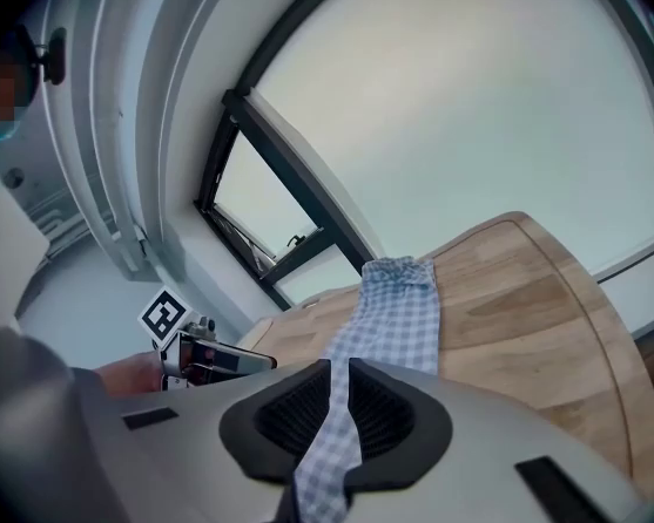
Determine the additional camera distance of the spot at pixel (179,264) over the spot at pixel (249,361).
about 139.8 cm
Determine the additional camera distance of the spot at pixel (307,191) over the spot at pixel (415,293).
about 46.1 cm
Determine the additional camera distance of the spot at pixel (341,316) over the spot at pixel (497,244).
about 19.6 cm
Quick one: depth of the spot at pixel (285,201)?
about 105.9 cm
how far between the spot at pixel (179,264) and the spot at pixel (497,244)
about 230.9 cm
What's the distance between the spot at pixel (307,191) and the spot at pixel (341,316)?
about 56.3 cm
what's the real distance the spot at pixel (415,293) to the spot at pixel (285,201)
about 96.7 cm
